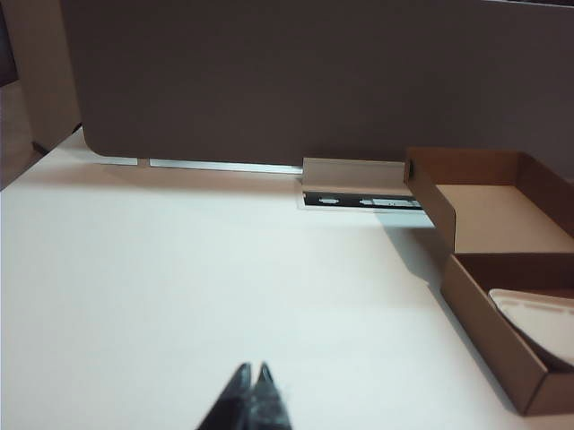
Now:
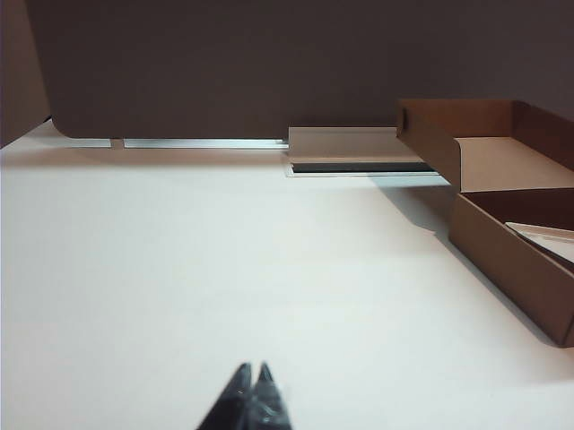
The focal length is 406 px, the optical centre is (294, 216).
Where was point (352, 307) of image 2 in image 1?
[343, 362]
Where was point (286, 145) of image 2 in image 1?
[301, 171]
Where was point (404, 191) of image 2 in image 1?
[406, 232]
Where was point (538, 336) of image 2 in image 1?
[504, 403]
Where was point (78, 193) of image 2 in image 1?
[107, 218]
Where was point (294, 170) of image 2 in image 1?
[306, 201]
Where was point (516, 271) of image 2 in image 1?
[492, 341]
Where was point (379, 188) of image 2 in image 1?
[383, 228]
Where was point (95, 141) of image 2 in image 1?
[123, 160]
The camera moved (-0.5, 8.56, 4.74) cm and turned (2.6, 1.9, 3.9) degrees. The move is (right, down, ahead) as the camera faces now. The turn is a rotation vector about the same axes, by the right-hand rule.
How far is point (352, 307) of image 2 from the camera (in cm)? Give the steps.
Same point in image 1: (343, 362)
Lens distortion: small
With the camera's turn undone = (343, 362) rotated by (-2.6, -1.9, -3.9) degrees = (341, 379)
Shift in y = 379 − 307 = 72 px
Pixels from centre = 379 − 216 = 163 px
Depth = (focal length × move down − pixels from centre × move ahead) ÷ shift = (406 × 8.56 − 163 × 4.74) ÷ 72 = (3475.36 − 772.62) ÷ 72 = 2702.74 ÷ 72 = 37.5 cm
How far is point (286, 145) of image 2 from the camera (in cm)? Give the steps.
Same point in image 1: (301, 171)
Lens distortion: small
With the camera's turn undone = (301, 171) rotated by (-2.6, -1.9, -3.9) degrees = (285, 190)
Shift in y = 190 − 145 = 45 px
Pixels from centre = 190 − 216 = -26 px
Depth = (focal length × move down − pixels from centre × move ahead) ÷ shift = (406 × 8.56 − (-26) × 4.74) ÷ 45 = (3475.36 − (-123.24)) ÷ 45 = 3598.6 ÷ 45 = 80.0 cm
